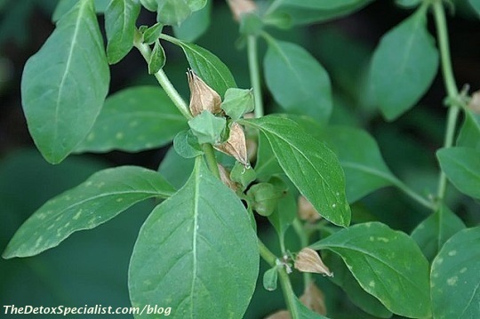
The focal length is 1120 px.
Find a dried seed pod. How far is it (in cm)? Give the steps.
Location: (202, 96)
Edges: (188, 71), (212, 113)
Apparent size = sqrt((212 - 188)^2 + (113 - 71)^2) = 48 px
Physical size: about 1.6 cm
Distance = focal length * physical size / apparent size = 1120 * 1.6 / 48 = 37.3 cm
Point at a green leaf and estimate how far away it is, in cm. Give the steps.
Location: (86, 207)
Edges: (3, 255), (157, 173)
Apparent size = sqrt((157 - 3)^2 + (255 - 173)^2) = 174 px
Physical size: about 6.0 cm
Distance = focal length * physical size / apparent size = 1120 * 6.0 / 174 = 38.6 cm
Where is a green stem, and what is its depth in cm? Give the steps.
Location: (255, 74)
Edges: (251, 35), (260, 116)
Apparent size = sqrt((260 - 251)^2 + (116 - 35)^2) = 81 px
Physical size: about 3.5 cm
Distance = focal length * physical size / apparent size = 1120 * 3.5 / 81 = 48.4 cm
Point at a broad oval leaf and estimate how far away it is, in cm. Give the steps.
Location: (404, 66)
Edges: (388, 119), (422, 6)
Apparent size = sqrt((422 - 388)^2 + (119 - 6)^2) = 118 px
Physical size: about 5.1 cm
Distance = focal length * physical size / apparent size = 1120 * 5.1 / 118 = 48.4 cm
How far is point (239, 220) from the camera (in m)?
0.350
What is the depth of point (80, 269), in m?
0.574
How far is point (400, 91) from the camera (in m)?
0.481
